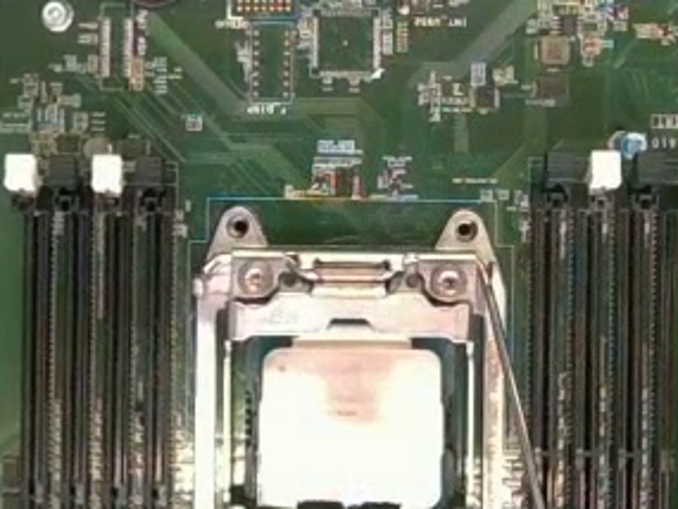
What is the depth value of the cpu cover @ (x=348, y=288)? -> Roughly 23.0 cm
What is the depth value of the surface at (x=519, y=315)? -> Roughly 23.5 cm
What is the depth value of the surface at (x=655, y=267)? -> Roughly 23.3 cm
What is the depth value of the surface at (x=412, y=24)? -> Roughly 23.1 cm
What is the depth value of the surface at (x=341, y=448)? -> Roughly 22.9 cm
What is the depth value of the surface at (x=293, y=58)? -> Roughly 23.1 cm
